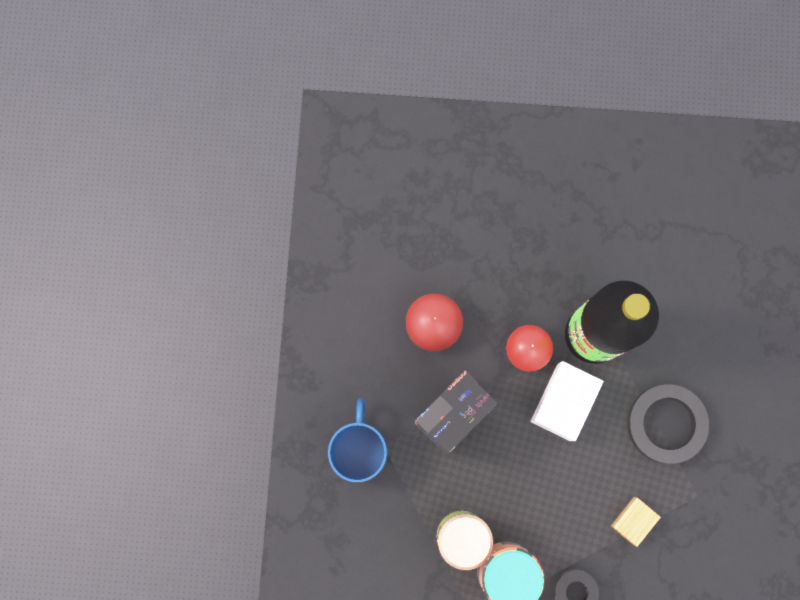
[request] camera to the surface at (x=525, y=358) distance pls
[A] 291 centimeters [B] 84 centimeters [C] 157 centimeters
[reply] C
[request] Who's closer to the camera, the surface at (x=37, y=291) or the box at (x=566, y=401)?
[A] the surface at (x=37, y=291) [B] the box at (x=566, y=401)
[reply] B
[request] Could you check which is nearer to the camera, the surface at (x=26, y=217) or the surface at (x=356, y=435)?
[A] the surface at (x=26, y=217) [B] the surface at (x=356, y=435)
[reply] B
